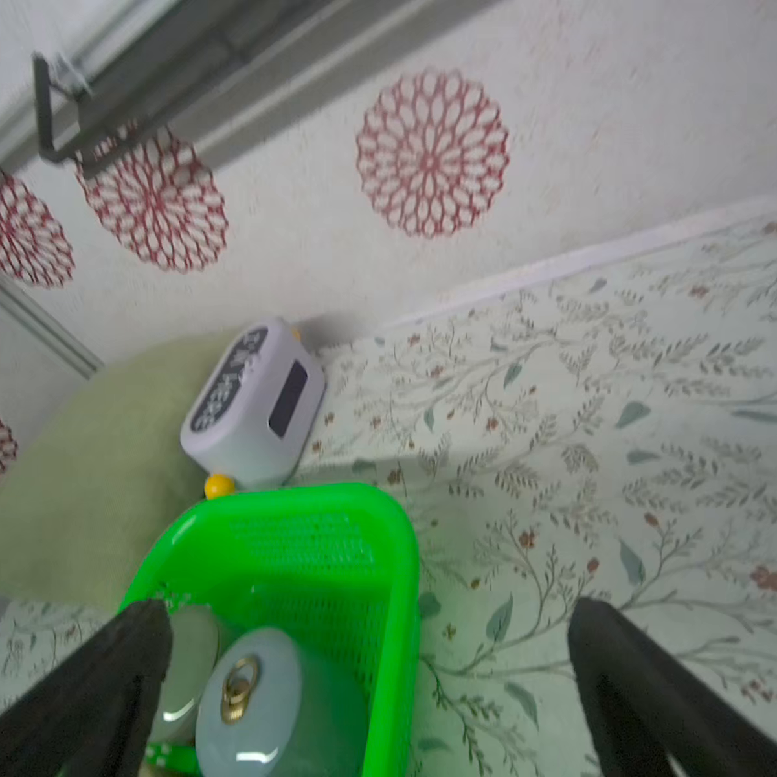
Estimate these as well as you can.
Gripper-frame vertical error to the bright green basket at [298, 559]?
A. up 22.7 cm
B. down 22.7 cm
B

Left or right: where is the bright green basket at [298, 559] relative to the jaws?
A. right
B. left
B

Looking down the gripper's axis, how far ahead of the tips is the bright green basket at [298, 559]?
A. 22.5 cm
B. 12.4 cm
A

